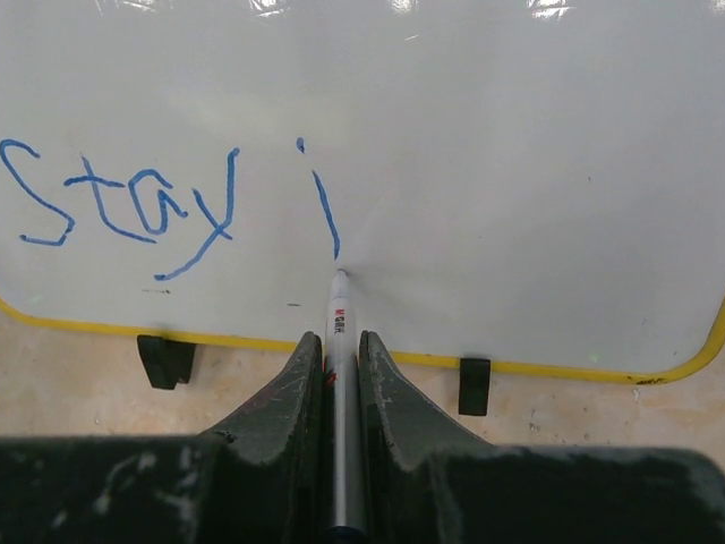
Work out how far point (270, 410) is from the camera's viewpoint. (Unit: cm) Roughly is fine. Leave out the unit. 9
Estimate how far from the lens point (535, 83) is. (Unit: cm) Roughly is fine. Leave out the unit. 16
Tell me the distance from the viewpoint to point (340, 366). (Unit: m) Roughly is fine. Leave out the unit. 0.12
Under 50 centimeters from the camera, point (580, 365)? Yes
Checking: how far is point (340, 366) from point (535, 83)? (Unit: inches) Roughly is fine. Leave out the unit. 4
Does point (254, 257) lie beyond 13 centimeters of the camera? Yes
